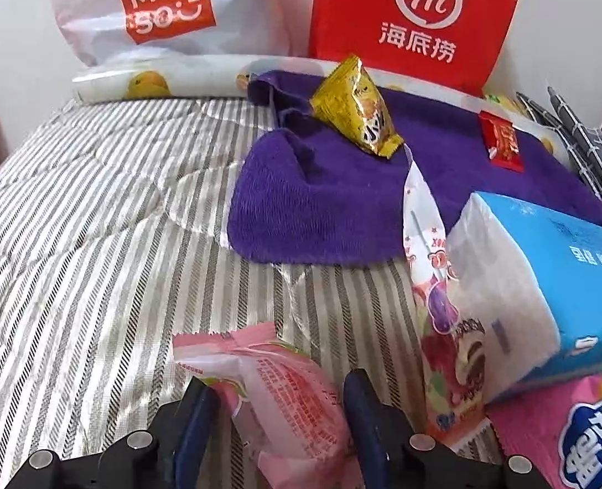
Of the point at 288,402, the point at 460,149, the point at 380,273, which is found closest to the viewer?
the point at 288,402

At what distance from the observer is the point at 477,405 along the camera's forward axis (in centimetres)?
11.5

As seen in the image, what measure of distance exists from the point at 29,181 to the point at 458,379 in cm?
29.3

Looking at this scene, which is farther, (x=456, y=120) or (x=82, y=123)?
(x=456, y=120)

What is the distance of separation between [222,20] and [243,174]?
0.227m

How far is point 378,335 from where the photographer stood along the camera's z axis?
146mm

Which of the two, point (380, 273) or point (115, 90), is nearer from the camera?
point (380, 273)

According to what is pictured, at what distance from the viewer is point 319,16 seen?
342 mm

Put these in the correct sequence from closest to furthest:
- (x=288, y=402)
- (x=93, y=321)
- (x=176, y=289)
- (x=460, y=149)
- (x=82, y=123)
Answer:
(x=288, y=402) < (x=93, y=321) < (x=176, y=289) < (x=82, y=123) < (x=460, y=149)

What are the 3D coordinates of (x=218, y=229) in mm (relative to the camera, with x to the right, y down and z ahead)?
(-44, -9, 181)

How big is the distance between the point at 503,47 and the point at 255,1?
0.432 m

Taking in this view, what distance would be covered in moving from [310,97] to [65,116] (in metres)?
0.247

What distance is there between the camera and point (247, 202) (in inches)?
6.25

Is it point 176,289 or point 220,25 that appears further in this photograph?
point 220,25

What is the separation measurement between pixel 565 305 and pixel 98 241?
218 mm

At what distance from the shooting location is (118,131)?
253 mm

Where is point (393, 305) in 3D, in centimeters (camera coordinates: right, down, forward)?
(4.5, 2.9, 16.0)

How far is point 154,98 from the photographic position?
304 mm

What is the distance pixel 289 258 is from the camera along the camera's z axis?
165 mm

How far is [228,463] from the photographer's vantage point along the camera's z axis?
0.095 metres

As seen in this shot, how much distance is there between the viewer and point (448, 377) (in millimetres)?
109

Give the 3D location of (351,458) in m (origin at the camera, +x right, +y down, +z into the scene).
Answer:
(0.016, 0.064, 0.088)

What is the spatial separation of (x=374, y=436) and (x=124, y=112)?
331mm
